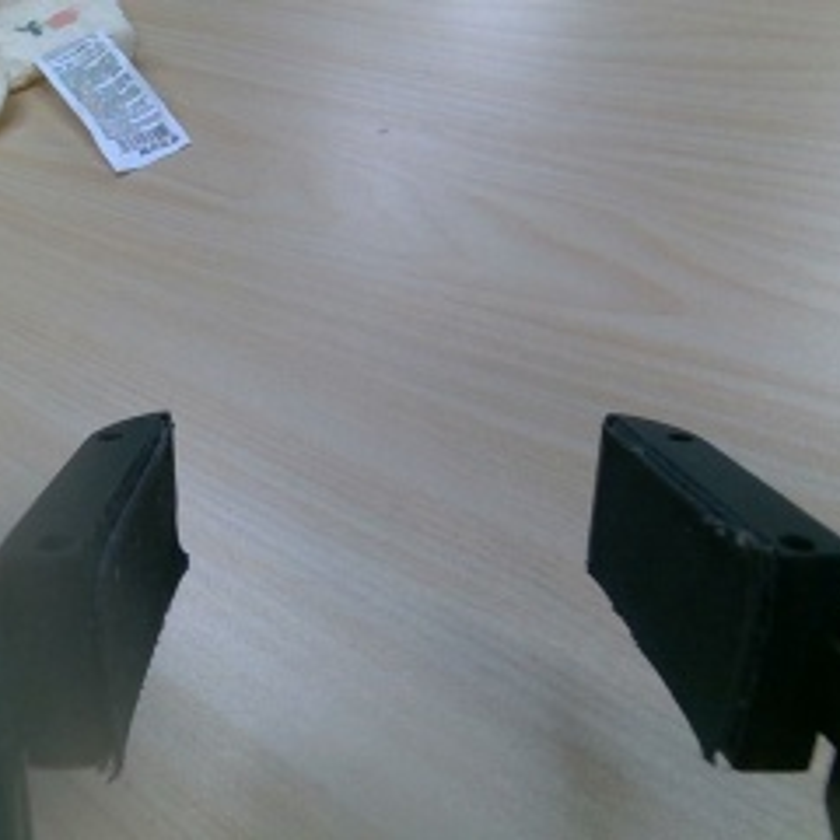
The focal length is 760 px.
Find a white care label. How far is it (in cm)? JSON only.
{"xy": [124, 113], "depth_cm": 26.7}
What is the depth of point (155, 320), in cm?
20.2
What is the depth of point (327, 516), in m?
0.155
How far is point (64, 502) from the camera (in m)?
0.077
